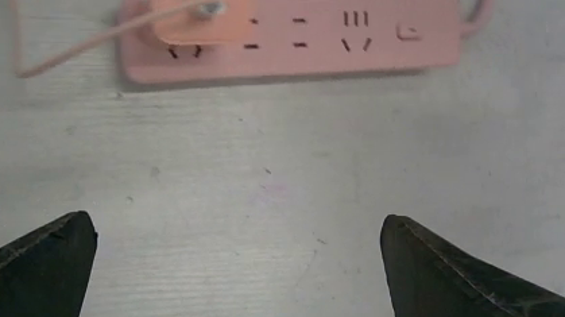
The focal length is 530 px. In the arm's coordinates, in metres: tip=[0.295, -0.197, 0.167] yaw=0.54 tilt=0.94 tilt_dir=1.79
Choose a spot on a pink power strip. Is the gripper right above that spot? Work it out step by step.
Pink power strip: at (300, 43)
Spot straight below the gripper: (140, 195)
Gap right in the picture: about 0.079 m
Gap up in the picture: about 0.082 m
Picture right, in the arm's axes = (cos(yaw), sin(yaw)) = (cos(0.54), sin(0.54)) = (0.858, 0.514)
Picture up, in the arm's axes = (-sin(yaw), cos(yaw)) = (-0.514, 0.858)
Move = gap right * picture right + gap up * picture up = 0.079 * (0.858, 0.514) + 0.082 * (-0.514, 0.858) = (0.026, 0.111) m
Target = tip + move = (0.295, -0.197) + (0.026, 0.111) = (0.321, -0.086) m
Distance to move = sqrt(0.026^2 + 0.111^2) = 0.114 m
Lined up (within 0.02 m)? 0.114 >= 0.02, so no
